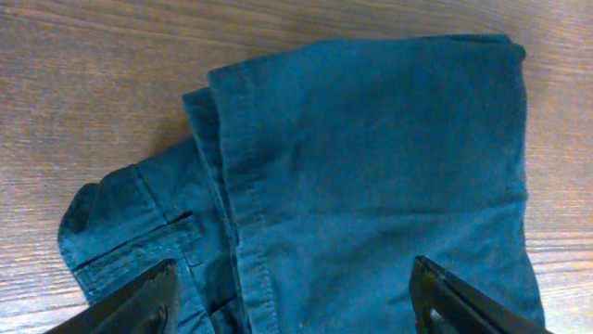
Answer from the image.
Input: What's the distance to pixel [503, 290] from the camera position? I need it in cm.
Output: It's roughly 23.9 centimetres from the lens.
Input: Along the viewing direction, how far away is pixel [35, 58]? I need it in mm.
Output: Depth: 156 millimetres.
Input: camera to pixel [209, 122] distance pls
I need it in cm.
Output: Roughly 16.6 centimetres.
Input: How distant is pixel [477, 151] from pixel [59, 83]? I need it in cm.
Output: Around 27.1 centimetres, point to point.
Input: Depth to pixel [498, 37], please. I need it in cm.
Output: It's roughly 22.7 centimetres from the lens.
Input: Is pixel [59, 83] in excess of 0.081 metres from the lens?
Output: Yep.
